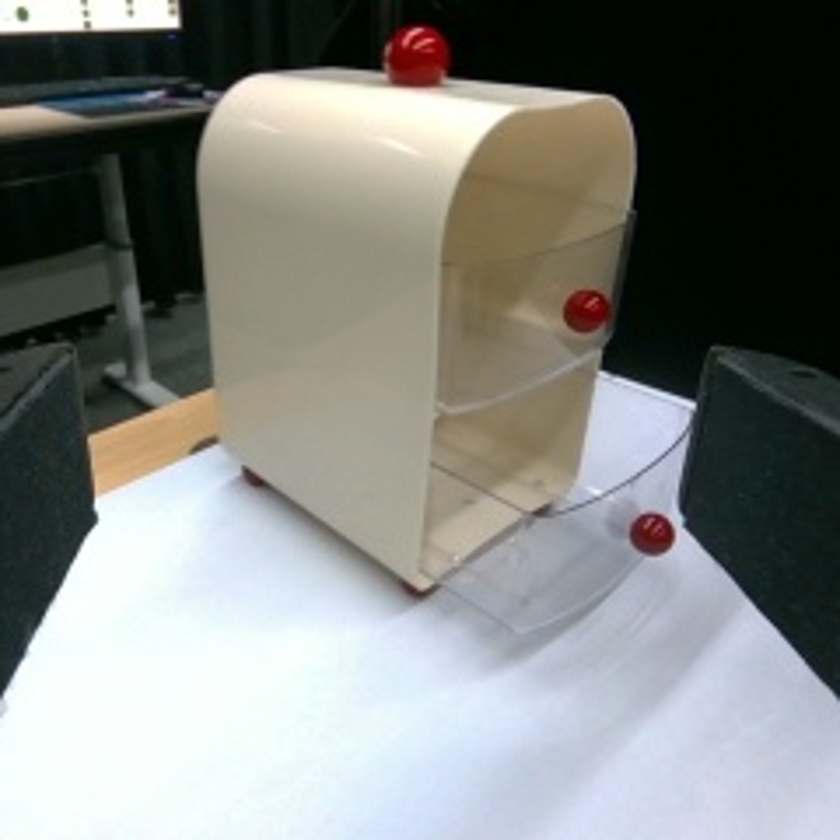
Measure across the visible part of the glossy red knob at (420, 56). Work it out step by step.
Physical size ≈ 2.5 cm
Opposite edges: (386, 56), (449, 56)
Apparent size = 449 - 386 = 63 px
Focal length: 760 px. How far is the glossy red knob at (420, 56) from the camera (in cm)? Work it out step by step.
Distance from the camera = focal length · physical size / apparent size = 760 · 2.5 / 63 = 30.2 cm
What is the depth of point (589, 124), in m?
0.31
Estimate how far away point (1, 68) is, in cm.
170.5
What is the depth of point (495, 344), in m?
0.29
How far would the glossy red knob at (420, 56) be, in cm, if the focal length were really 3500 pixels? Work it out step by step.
Distance from the camera = focal length · physical size / apparent size = 3500 · 2.5 / 63 = 138.9 cm
